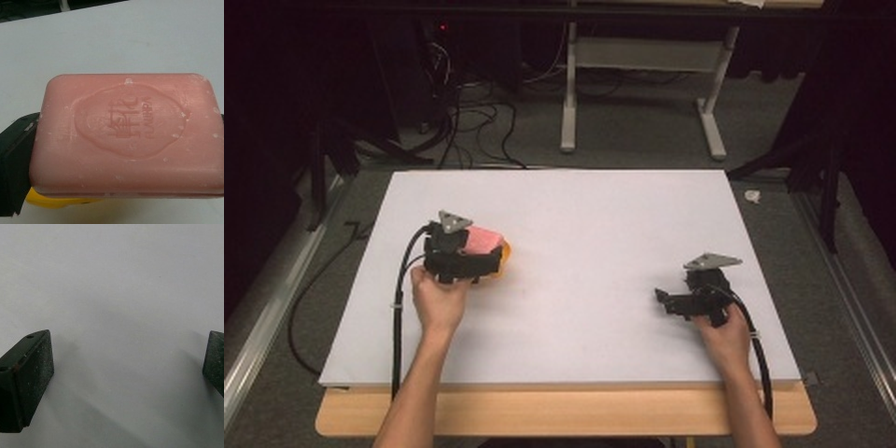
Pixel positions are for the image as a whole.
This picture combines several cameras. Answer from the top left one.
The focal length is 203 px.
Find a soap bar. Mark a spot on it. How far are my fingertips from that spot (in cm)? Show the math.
Where the fingertips would meet: pixel (124, 125), depth ≈ 11.4 cm
Soap bar: pixel (131, 135), depth ≈ 7.5 cm
Forward = object depth - fingertip depth = 7.5 - 11.4 = -3.9 cm
Right of the fingertips ≈ -0.1 cm
Down from the fingertips ≈ 0.1 cm
Total distance = sqrt(forward^2 + right^2 + down^2) = sqrt((-3.9)^2 + (-0.1)^2 + 0.1^2) = 3.9 cm
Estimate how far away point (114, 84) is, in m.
0.09
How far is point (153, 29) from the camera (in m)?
0.31
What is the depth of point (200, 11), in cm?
34.1
